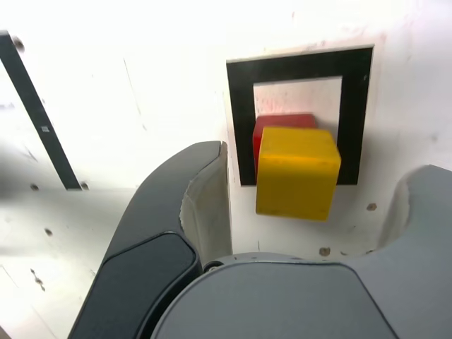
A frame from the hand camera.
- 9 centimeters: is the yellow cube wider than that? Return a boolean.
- false
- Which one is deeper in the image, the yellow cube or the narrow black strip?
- the narrow black strip
